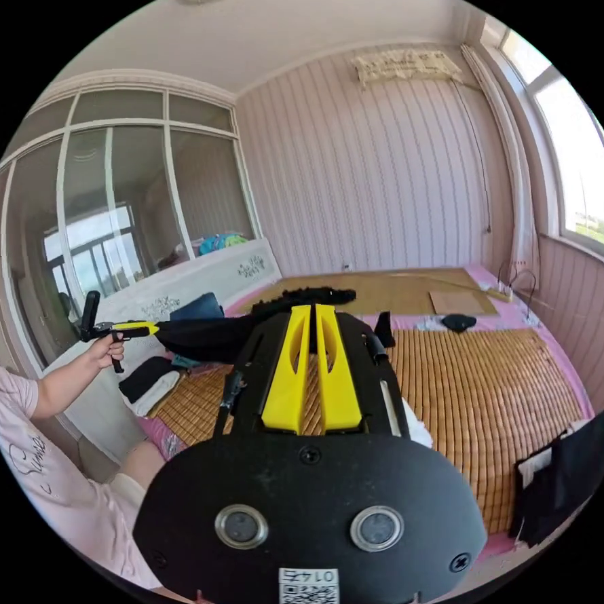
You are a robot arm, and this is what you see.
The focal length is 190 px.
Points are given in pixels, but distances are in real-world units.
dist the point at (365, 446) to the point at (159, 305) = 58.7 inches
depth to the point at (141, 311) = 39.7 inches
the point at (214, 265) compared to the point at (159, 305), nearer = the point at (159, 305)
